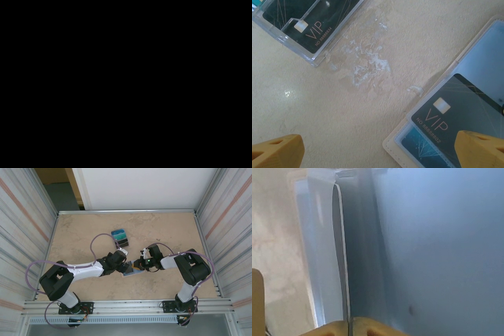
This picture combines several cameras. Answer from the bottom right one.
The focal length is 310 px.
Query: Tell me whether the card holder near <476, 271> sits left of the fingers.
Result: no
